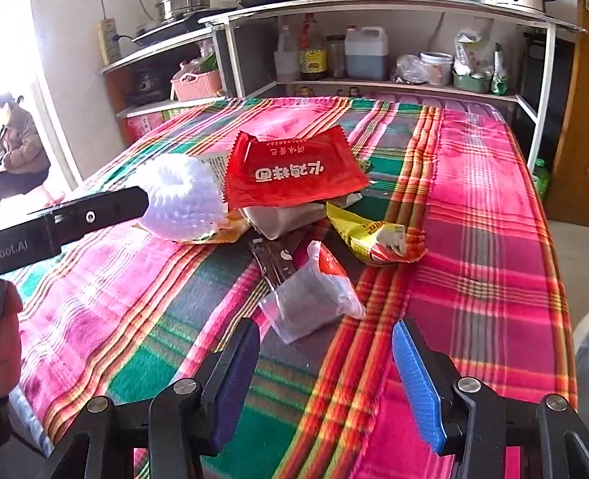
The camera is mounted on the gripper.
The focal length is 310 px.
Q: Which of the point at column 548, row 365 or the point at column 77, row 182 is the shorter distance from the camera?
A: point at column 548, row 365
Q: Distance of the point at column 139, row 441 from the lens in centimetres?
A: 6
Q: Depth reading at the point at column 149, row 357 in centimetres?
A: 17
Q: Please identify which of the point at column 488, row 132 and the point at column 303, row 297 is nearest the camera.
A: point at column 303, row 297
